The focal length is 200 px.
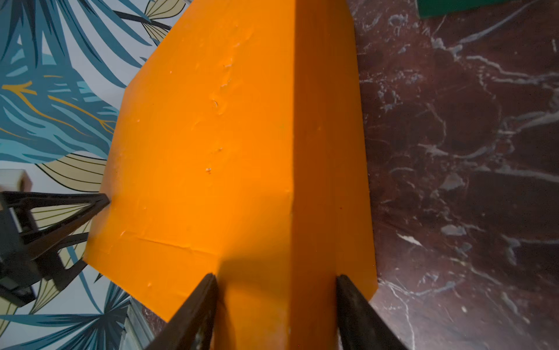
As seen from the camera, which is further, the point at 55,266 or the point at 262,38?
the point at 55,266

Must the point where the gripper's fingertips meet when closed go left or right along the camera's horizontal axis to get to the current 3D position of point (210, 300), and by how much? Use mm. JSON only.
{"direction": "left", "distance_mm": 25}

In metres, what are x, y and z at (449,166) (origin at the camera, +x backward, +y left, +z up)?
(-0.146, -0.131, 0.004)

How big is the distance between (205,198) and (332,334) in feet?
0.266

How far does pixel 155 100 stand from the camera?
199mm

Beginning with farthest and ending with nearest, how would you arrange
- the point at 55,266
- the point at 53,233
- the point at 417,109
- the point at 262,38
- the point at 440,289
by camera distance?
the point at 55,266 → the point at 53,233 → the point at 417,109 → the point at 440,289 → the point at 262,38

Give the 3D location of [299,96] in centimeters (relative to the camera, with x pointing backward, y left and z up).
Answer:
(-8.3, -1.0, 3.0)

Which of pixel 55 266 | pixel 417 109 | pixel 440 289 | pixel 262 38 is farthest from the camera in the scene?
pixel 55 266

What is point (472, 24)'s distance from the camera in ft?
0.490

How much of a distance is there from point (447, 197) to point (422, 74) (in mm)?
97

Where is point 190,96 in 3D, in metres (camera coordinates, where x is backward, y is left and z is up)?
(-0.148, 0.064, 0.053)

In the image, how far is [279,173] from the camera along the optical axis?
75mm

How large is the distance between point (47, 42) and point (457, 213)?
0.625m

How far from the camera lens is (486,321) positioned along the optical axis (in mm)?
125

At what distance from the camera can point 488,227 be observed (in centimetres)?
13.0

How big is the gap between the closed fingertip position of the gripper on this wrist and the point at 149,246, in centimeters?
9.7

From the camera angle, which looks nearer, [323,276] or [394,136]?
[323,276]

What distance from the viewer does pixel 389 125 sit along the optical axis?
176mm

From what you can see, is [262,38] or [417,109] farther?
[417,109]

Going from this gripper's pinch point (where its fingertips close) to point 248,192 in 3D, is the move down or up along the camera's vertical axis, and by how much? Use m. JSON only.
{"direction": "up", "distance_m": 0.043}

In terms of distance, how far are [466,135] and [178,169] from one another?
20.8 centimetres

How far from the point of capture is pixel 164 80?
0.643 ft

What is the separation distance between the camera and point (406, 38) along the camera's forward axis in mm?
177

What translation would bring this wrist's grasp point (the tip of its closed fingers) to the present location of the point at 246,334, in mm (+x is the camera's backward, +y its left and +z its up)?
(29, 10, 0)

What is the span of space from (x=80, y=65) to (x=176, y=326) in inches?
20.95

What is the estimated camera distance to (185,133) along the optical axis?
0.459 feet
